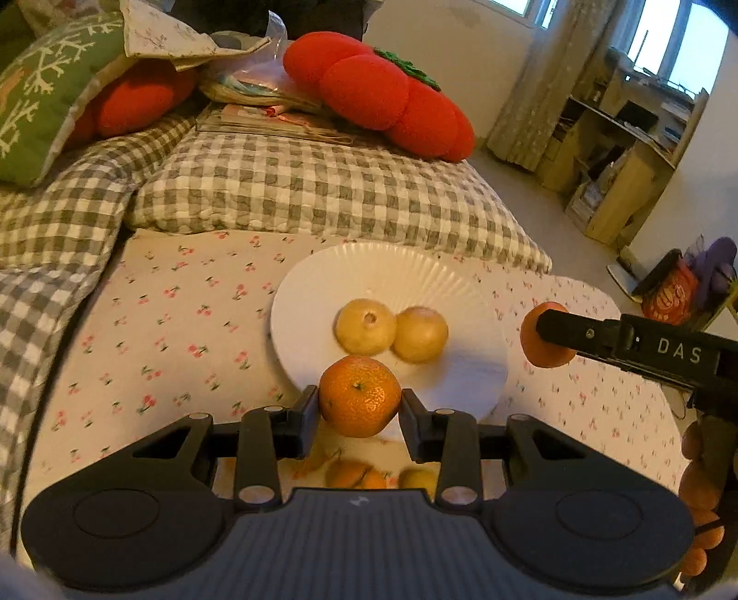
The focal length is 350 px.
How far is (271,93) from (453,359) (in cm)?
50.7

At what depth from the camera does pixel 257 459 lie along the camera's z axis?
7.4cm

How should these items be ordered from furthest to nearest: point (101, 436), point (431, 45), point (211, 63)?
1. point (431, 45)
2. point (211, 63)
3. point (101, 436)

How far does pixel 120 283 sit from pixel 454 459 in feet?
1.154

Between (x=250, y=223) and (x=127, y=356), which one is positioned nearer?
(x=127, y=356)

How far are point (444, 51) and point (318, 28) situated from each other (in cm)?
145.2

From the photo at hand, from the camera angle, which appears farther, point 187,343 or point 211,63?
point 211,63

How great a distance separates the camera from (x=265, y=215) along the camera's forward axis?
0.377m

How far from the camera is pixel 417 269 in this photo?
13.96 inches

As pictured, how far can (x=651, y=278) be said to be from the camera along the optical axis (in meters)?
1.176

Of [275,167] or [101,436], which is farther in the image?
[275,167]

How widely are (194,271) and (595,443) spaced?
1.565ft

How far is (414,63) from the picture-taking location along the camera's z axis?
173.5 centimetres

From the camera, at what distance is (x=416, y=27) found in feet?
5.057

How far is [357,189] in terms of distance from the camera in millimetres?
402

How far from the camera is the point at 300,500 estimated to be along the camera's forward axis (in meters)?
0.059

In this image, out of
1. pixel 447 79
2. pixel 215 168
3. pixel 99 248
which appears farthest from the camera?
pixel 447 79

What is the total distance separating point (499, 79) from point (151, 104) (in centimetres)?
227.3

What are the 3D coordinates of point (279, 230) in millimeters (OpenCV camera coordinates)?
(-93, -102, 393)

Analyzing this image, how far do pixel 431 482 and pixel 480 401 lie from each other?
77 mm

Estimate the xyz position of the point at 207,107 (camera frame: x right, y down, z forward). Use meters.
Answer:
(-0.249, -0.344, 0.453)

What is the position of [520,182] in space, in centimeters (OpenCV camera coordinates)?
(103.8, -85.9, 191.5)

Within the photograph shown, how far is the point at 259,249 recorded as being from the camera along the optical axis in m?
0.367
